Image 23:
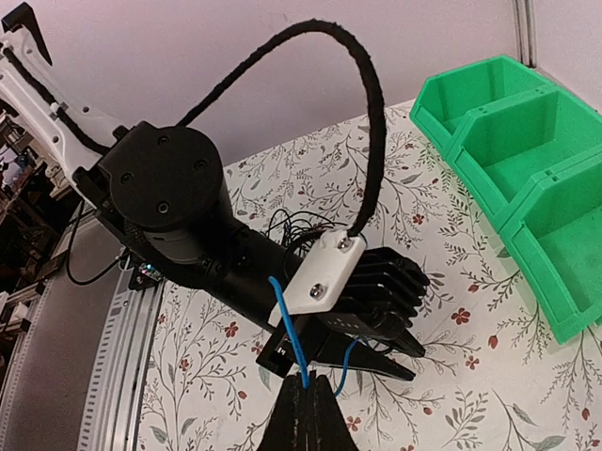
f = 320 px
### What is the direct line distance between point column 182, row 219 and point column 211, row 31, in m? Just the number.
0.491

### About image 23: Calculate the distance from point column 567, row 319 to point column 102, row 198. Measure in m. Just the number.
0.361

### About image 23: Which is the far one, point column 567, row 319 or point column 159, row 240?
point column 567, row 319

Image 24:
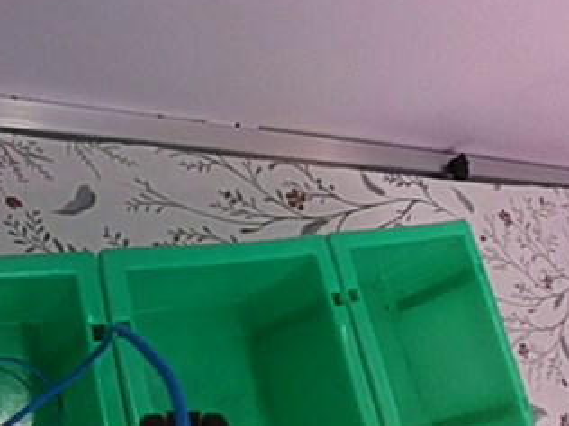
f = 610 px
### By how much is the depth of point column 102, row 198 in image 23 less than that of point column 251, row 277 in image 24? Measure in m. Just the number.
0.111

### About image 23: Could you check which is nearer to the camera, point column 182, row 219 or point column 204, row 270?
point column 182, row 219

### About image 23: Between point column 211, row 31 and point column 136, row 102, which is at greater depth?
point column 136, row 102

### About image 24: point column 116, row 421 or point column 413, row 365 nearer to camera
point column 116, row 421

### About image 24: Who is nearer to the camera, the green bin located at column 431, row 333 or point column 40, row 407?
point column 40, row 407

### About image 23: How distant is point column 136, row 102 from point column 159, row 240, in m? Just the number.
0.559

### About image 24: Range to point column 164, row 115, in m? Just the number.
0.413

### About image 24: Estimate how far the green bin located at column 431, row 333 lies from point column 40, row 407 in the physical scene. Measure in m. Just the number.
0.249

